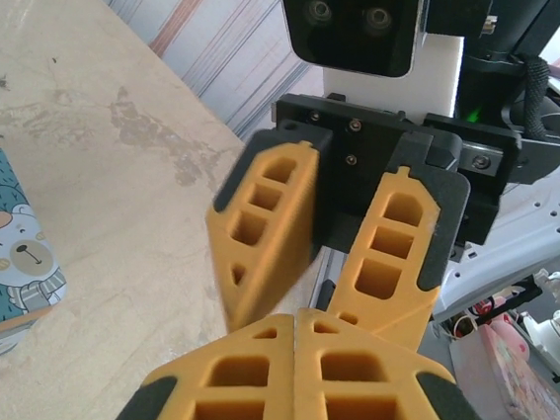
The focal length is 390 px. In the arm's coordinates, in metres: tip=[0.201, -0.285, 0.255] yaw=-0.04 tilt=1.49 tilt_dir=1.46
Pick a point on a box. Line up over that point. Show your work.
Box: at (20, 276)
Spot straight below the gripper: below the picture
Offset right in the picture ≈ -0.063 m
Offset up in the picture ≈ 0.097 m
Picture right, in the arm's axes = (cos(yaw), sin(yaw)) = (cos(-0.04), sin(-0.04)) = (0.999, -0.040)
Picture up, in the arm's axes = (-sin(yaw), cos(yaw)) = (0.040, 0.999)
Move = offset right · picture right + offset up · picture up = -0.063 · (0.999, -0.040) + 0.097 · (0.040, 0.999) = (-0.059, 0.099) m
Target = tip + move = (0.201, -0.285) + (-0.059, 0.099) = (0.142, -0.186) m
Distance to move = √((-0.059)² + 0.099²) = 0.115 m
Already lined up (within 0.02 m)? 0.115 ≥ 0.02, so no
